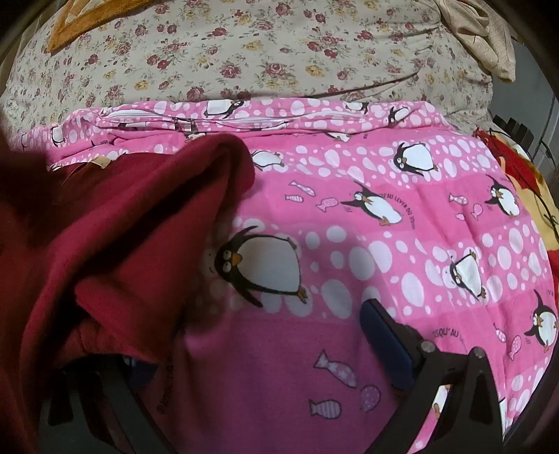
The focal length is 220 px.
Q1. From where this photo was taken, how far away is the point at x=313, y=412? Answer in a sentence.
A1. Looking through the camera, the point at x=313, y=412 is about 6.6 centimetres away.

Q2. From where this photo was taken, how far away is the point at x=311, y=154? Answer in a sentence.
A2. Looking through the camera, the point at x=311, y=154 is about 22.3 centimetres away.

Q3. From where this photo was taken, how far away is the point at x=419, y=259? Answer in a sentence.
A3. Looking through the camera, the point at x=419, y=259 is about 12.3 centimetres away.

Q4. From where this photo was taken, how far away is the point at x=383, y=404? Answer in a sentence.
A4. Looking through the camera, the point at x=383, y=404 is about 6.5 centimetres away.

